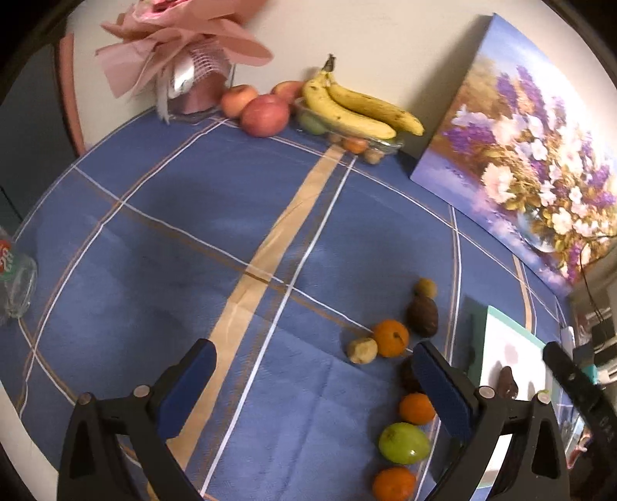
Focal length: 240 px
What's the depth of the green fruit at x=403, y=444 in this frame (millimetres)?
143 millimetres
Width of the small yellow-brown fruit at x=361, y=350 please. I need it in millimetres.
26 millimetres
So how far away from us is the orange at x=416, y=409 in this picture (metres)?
0.164 metres
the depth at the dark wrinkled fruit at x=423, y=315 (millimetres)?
215 millimetres
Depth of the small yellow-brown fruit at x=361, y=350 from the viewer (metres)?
0.188 metres
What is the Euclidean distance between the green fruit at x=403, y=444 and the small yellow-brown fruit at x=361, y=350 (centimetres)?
9.3 centimetres
